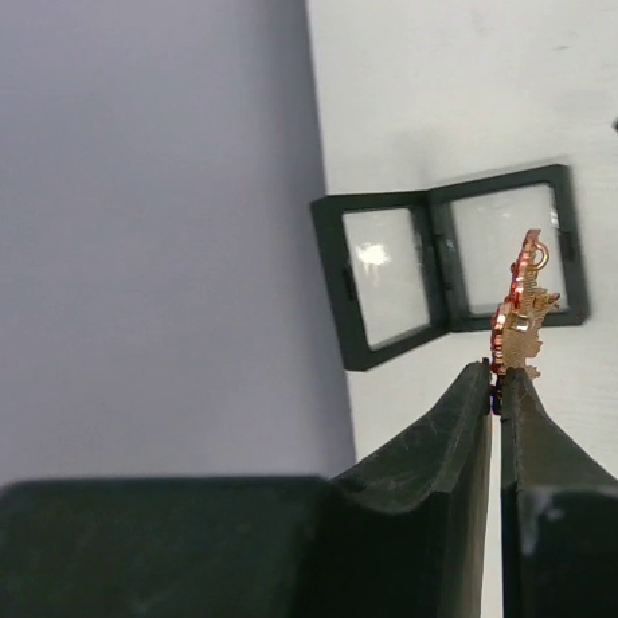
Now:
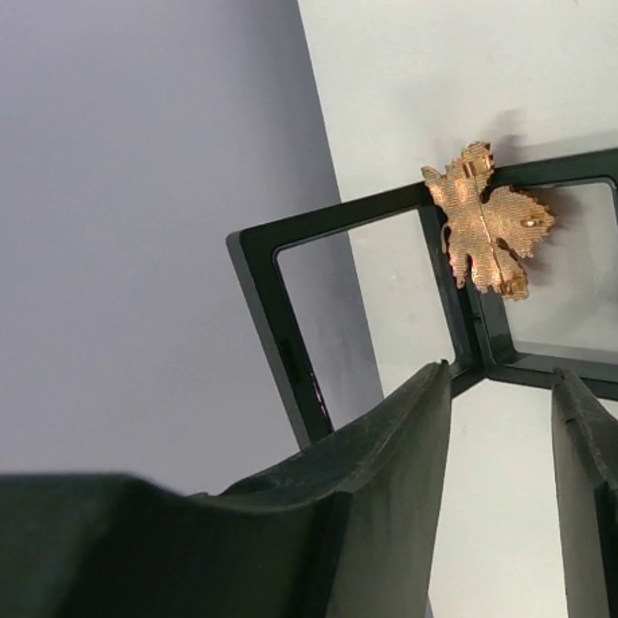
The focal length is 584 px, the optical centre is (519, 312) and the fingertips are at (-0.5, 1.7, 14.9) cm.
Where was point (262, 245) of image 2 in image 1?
[331, 208]
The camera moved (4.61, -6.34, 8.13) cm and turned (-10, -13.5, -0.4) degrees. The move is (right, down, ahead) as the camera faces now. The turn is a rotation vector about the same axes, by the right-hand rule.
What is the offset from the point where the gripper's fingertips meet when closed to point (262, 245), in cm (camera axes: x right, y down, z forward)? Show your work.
Same point in image 1: (331, 208)
Lens distortion: small
With the camera's turn undone = (331, 208) rotated by (10, 13.5, 0.4) degrees = (471, 105)
Disparity in x = 471 - 262 = 209 px
Pixels from centre = 471 - 519 = -48 px
Depth = (focal length × move right - pixels from centre × move ahead) / disparity = (584 × 4.61 - (-48) × 8.13) / 209 = (2692.24 - (-390.24)) / 209 = 3082.48 / 209 = 14.7 cm
Right of the camera = (x - centre x) × depth / focal length = (262 - 519) × 14.7 / 584 = -6.5 cm
Down from the camera = (y - centre y) × depth / focal length = (245 - 312) × 14.7 / 584 = -1.7 cm
From the fingertips = (right, down, depth) - fingertips = (-6.5, -1.7, 14.7) - (-0.5, 1.7, 14.9) = (-6.0, -3.4, -0.2) cm
Between the fingers? no
